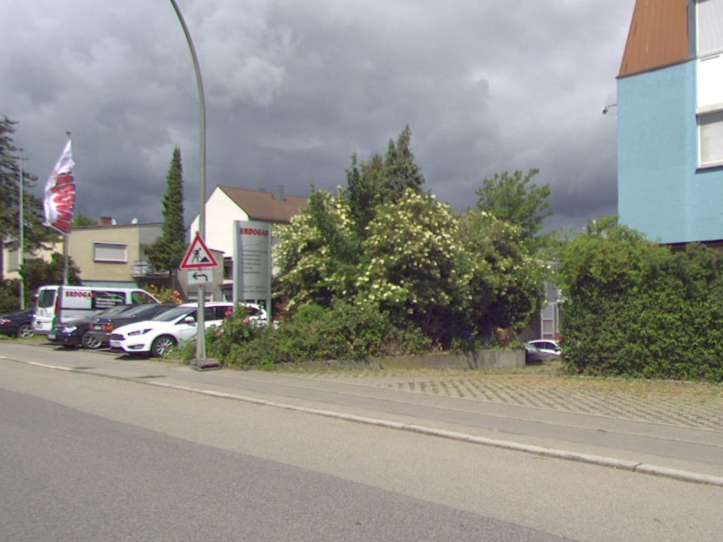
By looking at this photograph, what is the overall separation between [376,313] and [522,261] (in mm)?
6229

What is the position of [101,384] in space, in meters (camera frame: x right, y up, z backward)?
(-4.78, -2.08, -13.81)

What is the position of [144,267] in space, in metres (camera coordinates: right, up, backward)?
(-15.18, 0.22, -52.36)

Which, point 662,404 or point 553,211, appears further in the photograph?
point 553,211

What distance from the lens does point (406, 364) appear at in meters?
18.5

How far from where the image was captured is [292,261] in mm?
24073

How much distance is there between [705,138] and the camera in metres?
17.3

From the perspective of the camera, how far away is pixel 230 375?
14.6 metres

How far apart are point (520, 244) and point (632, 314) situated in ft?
26.4

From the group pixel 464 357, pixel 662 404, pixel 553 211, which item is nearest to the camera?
pixel 662 404

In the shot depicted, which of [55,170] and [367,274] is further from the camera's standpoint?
[55,170]

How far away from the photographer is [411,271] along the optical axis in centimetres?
1939

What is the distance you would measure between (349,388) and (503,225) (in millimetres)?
10924

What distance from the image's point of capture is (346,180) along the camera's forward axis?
19.9 meters

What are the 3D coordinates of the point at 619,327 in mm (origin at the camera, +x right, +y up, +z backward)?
(6035, -1292, -15531)

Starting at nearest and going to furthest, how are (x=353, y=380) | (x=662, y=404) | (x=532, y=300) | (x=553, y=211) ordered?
1. (x=662, y=404)
2. (x=353, y=380)
3. (x=532, y=300)
4. (x=553, y=211)

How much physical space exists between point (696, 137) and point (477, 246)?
22.9 feet

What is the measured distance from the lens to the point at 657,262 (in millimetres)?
14747

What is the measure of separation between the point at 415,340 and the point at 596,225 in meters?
5.68

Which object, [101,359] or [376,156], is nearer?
[101,359]

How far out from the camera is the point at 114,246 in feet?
172

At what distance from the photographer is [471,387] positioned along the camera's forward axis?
12.1 meters

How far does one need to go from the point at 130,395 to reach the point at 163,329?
7363 mm
